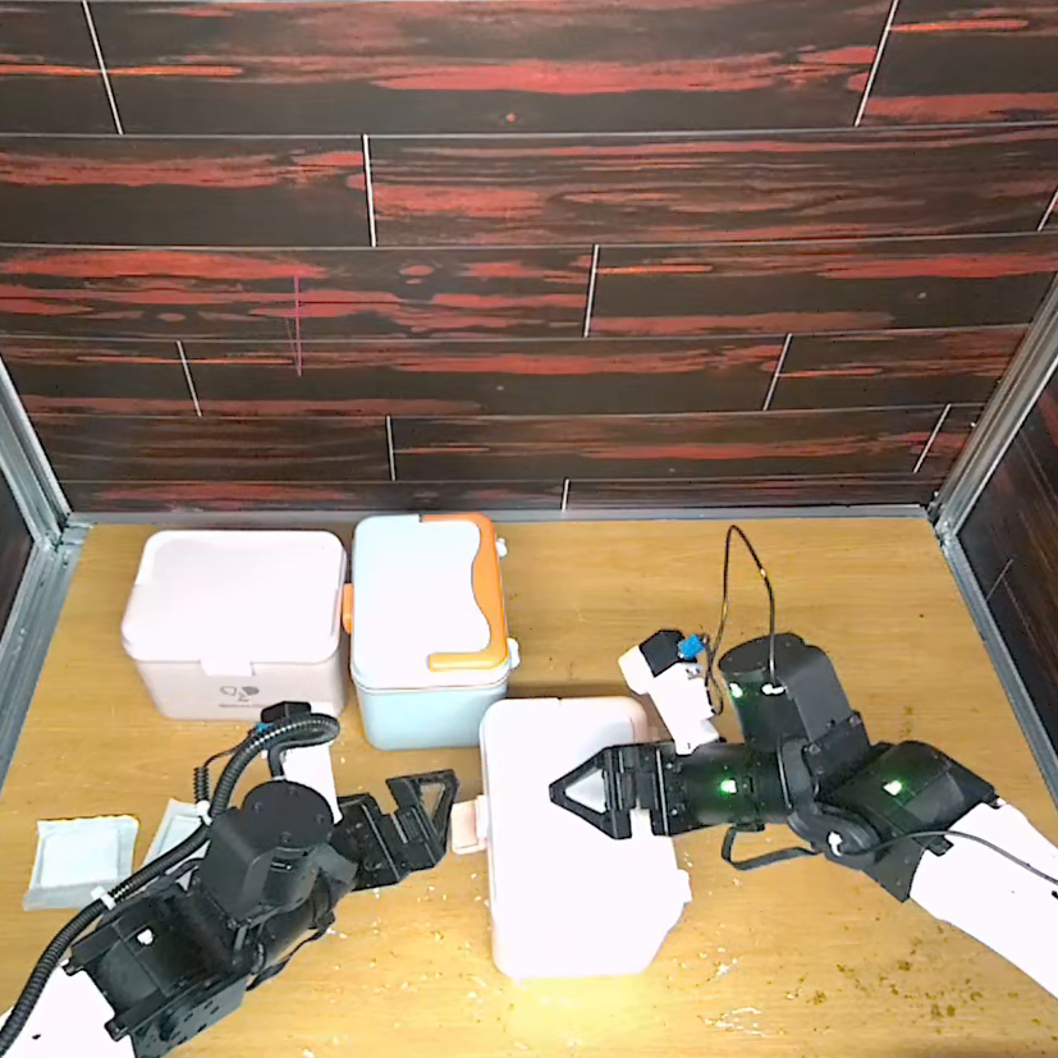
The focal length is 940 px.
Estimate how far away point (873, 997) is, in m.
0.85
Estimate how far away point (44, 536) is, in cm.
124.9
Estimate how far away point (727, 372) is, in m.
1.07
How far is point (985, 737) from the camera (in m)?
1.02
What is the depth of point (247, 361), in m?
1.05
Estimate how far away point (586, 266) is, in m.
0.96
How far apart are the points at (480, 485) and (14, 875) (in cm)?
69.5
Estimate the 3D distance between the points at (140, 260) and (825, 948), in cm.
96.1
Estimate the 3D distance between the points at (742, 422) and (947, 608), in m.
0.34
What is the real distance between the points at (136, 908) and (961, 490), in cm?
110.2
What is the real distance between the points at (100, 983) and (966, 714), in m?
0.93
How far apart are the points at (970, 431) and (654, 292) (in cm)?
47.2
